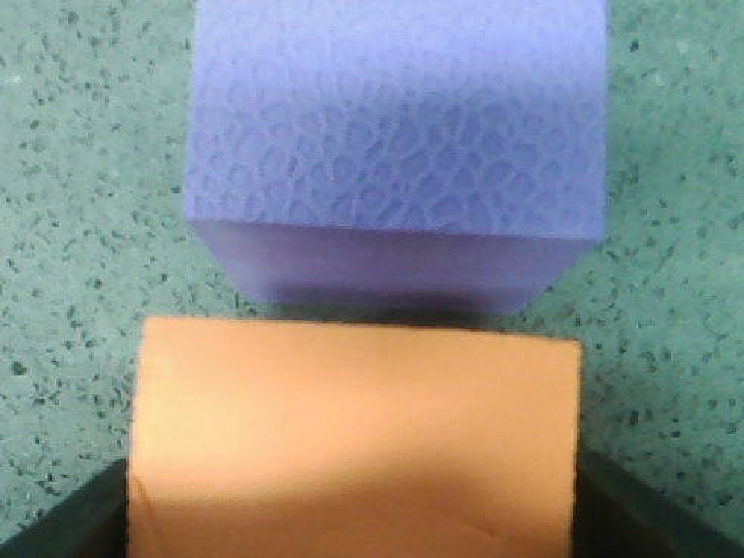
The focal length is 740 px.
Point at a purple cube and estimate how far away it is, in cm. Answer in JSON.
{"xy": [396, 135], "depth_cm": 10.8}
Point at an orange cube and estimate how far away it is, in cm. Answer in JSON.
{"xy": [352, 408], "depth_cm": 10.0}
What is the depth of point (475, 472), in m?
0.099
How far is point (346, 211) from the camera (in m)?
0.106
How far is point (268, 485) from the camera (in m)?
0.099
